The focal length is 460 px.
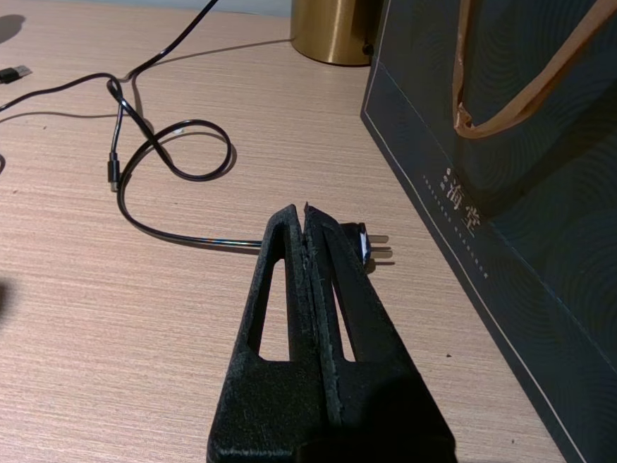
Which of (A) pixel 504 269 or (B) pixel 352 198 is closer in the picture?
(A) pixel 504 269

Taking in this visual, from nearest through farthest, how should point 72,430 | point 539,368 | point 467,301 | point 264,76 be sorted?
point 72,430, point 539,368, point 467,301, point 264,76

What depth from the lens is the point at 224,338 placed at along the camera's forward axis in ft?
0.84

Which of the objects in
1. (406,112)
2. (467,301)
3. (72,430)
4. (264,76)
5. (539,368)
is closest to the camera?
(72,430)

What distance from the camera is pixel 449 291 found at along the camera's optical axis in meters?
0.30

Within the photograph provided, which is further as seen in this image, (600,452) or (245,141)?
(245,141)

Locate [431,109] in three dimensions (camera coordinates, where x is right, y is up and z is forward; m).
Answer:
(0.080, 0.080, 0.310)

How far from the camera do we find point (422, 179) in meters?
0.34

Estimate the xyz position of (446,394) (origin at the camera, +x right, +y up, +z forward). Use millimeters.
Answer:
(73, -87, 251)

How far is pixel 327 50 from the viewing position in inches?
19.28

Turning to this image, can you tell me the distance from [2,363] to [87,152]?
0.19 m

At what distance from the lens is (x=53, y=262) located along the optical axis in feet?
0.92

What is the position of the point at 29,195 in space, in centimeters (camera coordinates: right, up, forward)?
(-20.6, 2.7, 31.8)

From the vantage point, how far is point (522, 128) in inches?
9.11

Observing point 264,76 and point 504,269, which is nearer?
point 504,269

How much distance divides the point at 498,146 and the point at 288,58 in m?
0.31

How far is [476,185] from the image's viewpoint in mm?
276

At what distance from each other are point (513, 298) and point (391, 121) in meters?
0.17

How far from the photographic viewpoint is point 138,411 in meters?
0.22

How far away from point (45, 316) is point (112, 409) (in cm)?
7.5

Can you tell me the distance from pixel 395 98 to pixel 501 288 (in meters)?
0.17

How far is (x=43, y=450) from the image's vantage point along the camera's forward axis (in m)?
0.20

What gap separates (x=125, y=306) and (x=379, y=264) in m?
0.17
